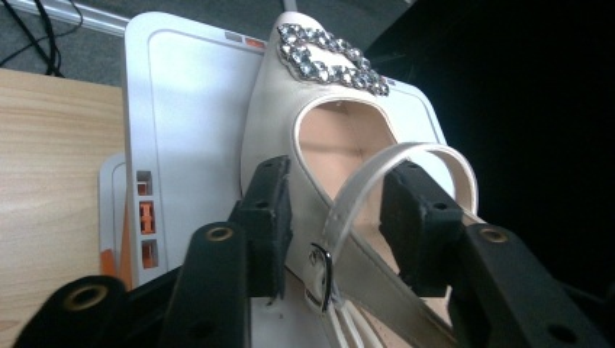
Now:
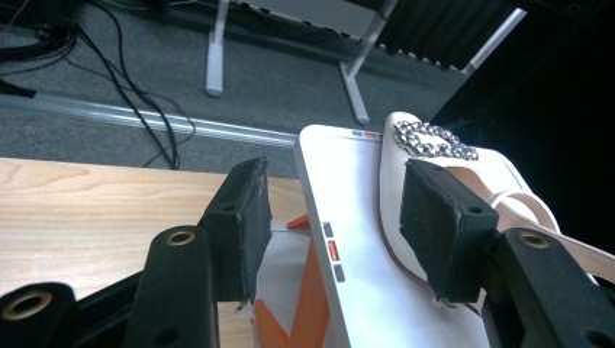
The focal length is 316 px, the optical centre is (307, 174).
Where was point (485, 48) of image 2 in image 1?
out of view
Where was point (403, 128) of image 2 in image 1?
[291, 34]
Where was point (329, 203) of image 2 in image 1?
[159, 140]
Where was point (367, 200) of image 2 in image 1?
[227, 139]
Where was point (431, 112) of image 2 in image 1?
[368, 40]
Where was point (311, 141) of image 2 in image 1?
[144, 38]
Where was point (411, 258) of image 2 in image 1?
hidden
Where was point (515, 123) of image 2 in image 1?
[444, 64]
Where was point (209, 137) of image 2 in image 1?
[104, 32]
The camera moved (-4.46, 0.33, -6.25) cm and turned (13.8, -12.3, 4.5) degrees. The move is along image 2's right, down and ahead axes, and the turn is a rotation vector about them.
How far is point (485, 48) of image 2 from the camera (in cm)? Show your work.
Same point in image 1: out of view, so can't triangulate
Depth by eye ≈ 253.5 cm
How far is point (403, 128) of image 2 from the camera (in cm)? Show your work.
Same point in image 1: (291, 34)
Lens distortion: small
With the camera's turn undone = (291, 34) rotated by (-13.8, 12.3, -4.5) degrees = (351, 116)
Shift in x = 351 - 403 = -52 px
Pixels from centre = 351 - 307 = 44 px
Depth = (focal length * move right - pixels from centre * move ahead) / shift = (316 * (-4.46) - 44 * (-6.25)) / (-52) = (-1409.36 - (-275)) / (-52) = -1134.36 / (-52) = 21.8 cm
